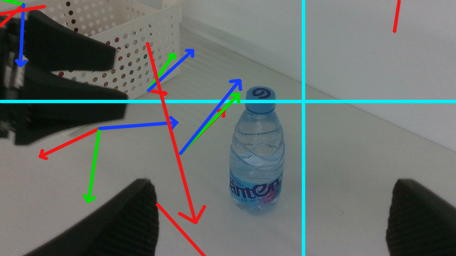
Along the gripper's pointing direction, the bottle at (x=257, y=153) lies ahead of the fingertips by 271 mm.
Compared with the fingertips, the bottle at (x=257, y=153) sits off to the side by 5 mm to the left.
